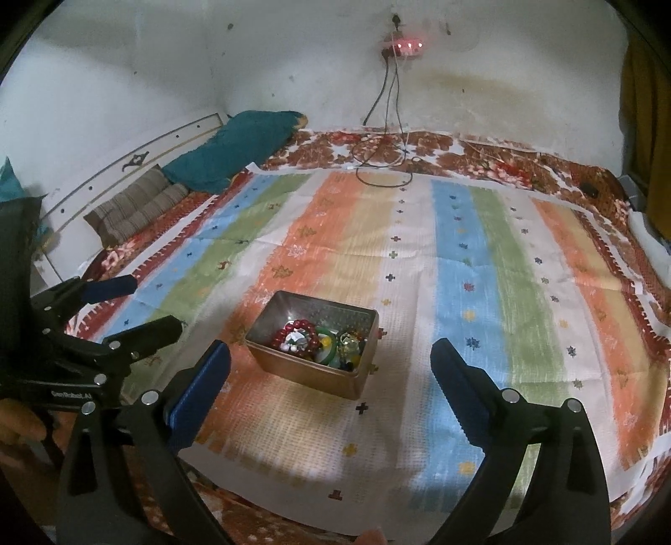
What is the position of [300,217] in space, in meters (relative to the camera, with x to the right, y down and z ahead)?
(-0.082, -0.136, 0.598)

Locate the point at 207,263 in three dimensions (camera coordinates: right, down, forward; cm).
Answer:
(-27.1, -2.3, 50.3)

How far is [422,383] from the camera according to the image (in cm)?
28.1

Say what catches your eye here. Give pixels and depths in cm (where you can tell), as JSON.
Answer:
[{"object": "green bangle", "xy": [328, 349]}, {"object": "red bead bracelet", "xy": [296, 336]}, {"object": "small metal box", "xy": [301, 373], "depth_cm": 27.6}]

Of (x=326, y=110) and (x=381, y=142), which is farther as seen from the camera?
(x=326, y=110)

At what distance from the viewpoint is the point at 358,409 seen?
0.268m

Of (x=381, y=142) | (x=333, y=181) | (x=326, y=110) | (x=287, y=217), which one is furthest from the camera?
(x=326, y=110)

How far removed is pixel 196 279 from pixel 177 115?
971 mm

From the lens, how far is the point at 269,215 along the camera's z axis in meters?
0.622

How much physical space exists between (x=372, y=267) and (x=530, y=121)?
1.002 meters

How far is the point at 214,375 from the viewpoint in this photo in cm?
9.1

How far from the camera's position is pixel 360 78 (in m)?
0.846

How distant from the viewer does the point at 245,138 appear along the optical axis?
88.8cm

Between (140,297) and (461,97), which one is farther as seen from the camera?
(461,97)

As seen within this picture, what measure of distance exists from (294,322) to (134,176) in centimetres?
95.2

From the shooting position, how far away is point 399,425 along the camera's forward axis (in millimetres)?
245

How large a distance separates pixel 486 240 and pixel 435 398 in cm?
36.9

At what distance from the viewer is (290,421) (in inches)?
10.16
